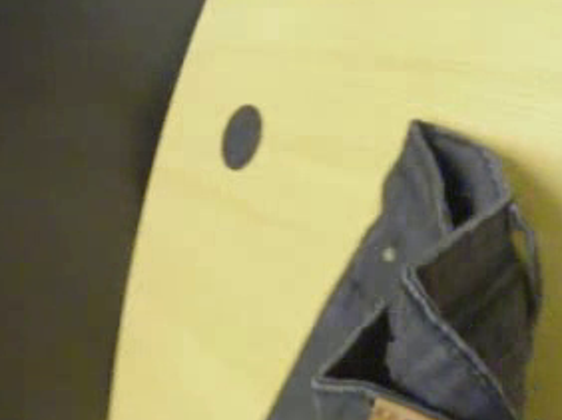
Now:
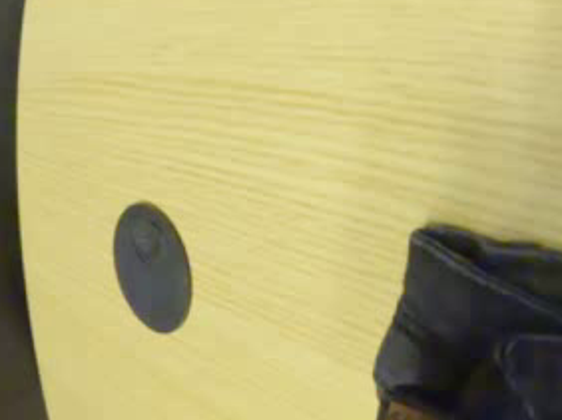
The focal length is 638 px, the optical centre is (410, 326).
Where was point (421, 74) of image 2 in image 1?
[375, 42]
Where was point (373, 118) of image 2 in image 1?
[354, 60]
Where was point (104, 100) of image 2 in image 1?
[239, 55]
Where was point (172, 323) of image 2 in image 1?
[239, 166]
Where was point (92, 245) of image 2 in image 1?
[208, 131]
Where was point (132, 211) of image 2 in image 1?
[243, 108]
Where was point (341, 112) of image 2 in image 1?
[342, 59]
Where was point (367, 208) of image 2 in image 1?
[342, 97]
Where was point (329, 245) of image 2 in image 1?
[324, 115]
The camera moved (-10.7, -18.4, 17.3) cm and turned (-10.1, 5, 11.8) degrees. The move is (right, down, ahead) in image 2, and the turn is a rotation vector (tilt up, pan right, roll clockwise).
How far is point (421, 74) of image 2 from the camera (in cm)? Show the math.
Match in image 1: (375, 42)
Lens distortion: too large to triangulate
Depth ≈ 16.1 cm
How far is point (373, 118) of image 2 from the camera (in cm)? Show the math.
Match in image 1: (354, 60)
Lens distortion: too large to triangulate
Depth ≈ 17.4 cm
